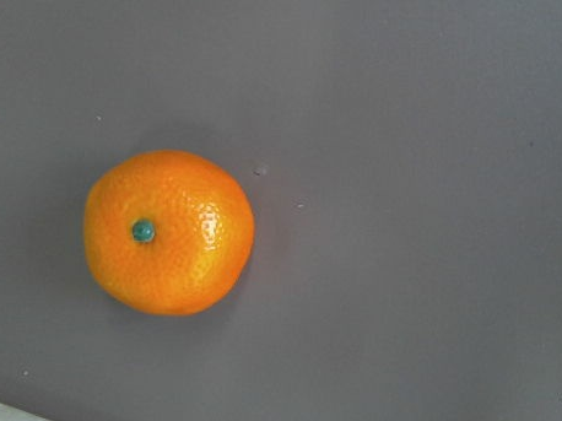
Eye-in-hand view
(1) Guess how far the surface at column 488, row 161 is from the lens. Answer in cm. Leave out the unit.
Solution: 25.2
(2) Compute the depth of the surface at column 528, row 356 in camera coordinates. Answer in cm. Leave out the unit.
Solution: 25.0
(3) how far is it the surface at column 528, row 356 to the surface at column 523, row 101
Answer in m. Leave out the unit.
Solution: 0.115
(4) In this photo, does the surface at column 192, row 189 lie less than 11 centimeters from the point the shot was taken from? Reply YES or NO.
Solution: NO
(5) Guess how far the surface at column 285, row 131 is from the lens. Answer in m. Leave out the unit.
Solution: 0.275
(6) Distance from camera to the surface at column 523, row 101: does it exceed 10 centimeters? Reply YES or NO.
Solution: YES
